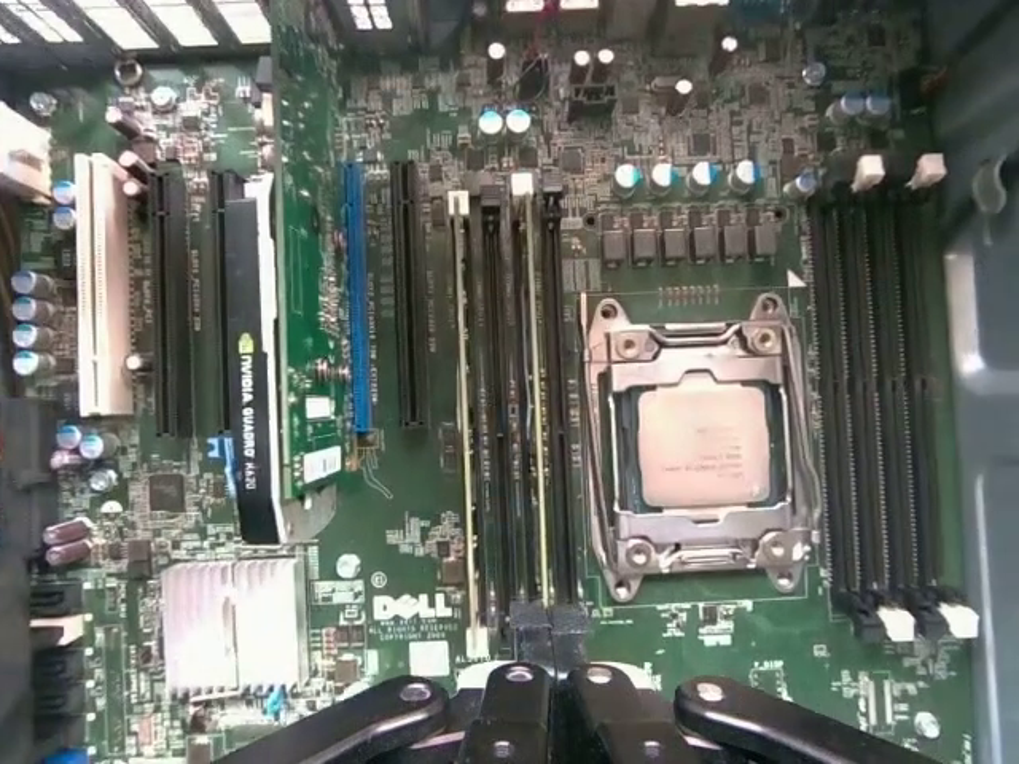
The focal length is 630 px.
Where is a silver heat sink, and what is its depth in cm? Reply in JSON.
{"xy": [231, 624], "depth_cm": 20.4}
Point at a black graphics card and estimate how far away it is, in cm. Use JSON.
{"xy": [255, 366], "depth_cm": 14.7}
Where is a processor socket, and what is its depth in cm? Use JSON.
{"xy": [701, 446], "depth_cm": 21.0}
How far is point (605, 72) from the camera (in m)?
0.214
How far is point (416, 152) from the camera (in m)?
0.220
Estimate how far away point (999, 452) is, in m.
0.201
